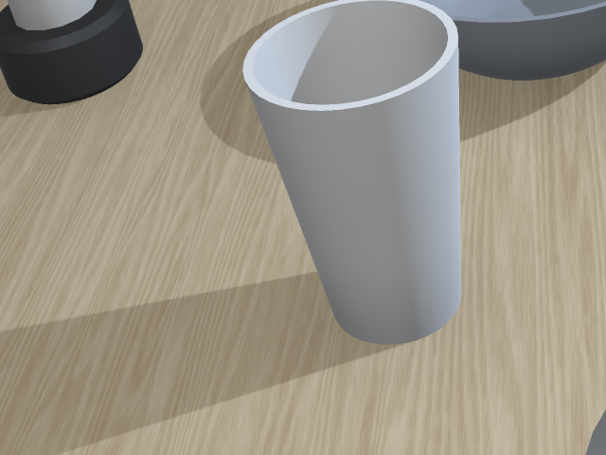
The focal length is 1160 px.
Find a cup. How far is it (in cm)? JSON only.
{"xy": [369, 156], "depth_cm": 33.6}
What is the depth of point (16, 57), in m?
0.550
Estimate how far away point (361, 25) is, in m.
0.377
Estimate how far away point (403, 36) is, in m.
0.373
